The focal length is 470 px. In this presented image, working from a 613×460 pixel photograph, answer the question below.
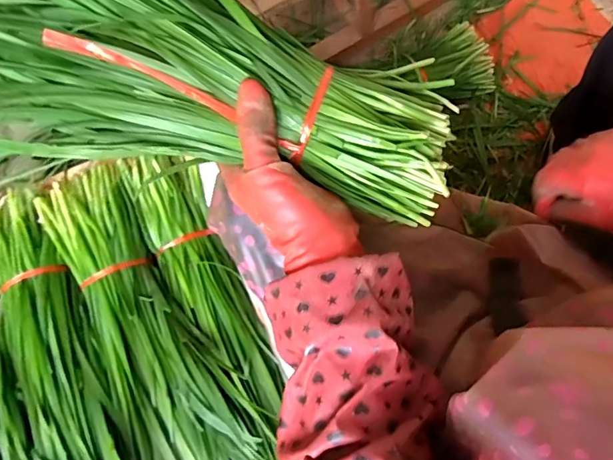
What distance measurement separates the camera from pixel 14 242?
1.771 ft

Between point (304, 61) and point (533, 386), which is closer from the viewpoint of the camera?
point (533, 386)

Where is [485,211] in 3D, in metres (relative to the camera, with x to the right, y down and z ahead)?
(0.220, -0.023, 0.544)

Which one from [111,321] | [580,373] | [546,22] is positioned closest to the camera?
[580,373]

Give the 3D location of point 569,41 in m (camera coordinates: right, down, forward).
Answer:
(0.509, -0.366, 0.814)

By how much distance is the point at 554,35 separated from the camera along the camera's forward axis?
2.694 ft

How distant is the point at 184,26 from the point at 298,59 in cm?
7.4

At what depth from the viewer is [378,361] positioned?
298 millimetres

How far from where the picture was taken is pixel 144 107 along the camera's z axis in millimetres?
320

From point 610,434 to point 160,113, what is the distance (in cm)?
30.7

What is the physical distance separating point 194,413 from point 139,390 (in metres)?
0.057

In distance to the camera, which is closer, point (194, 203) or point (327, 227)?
point (327, 227)

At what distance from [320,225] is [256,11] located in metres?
0.472

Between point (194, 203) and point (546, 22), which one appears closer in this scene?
point (194, 203)

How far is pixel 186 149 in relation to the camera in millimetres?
341

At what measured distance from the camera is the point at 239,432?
18.55 inches

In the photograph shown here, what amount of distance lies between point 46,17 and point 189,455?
38.0 centimetres

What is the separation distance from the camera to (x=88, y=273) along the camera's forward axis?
0.517 m

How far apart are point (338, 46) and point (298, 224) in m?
0.665

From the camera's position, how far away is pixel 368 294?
12.04 inches

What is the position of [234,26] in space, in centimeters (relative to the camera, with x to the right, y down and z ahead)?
(-4.5, -13.5, 31.7)

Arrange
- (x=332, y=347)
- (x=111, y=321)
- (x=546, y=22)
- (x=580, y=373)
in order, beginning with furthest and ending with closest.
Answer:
(x=546, y=22) > (x=111, y=321) > (x=332, y=347) > (x=580, y=373)

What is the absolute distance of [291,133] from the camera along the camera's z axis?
327 mm
